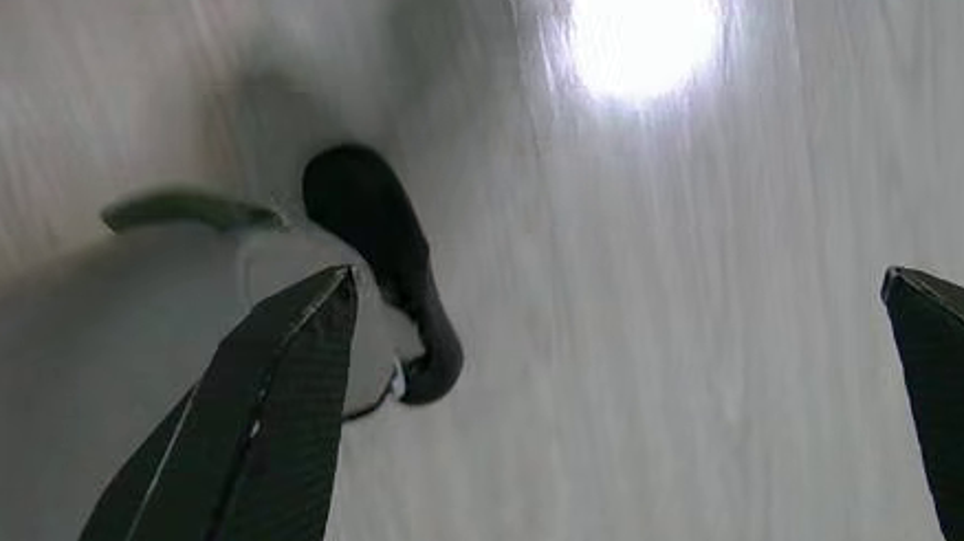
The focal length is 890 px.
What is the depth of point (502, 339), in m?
0.629
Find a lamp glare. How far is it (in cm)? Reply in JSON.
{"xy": [641, 16], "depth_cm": 58.9}
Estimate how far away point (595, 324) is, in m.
0.630
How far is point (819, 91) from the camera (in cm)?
60.5
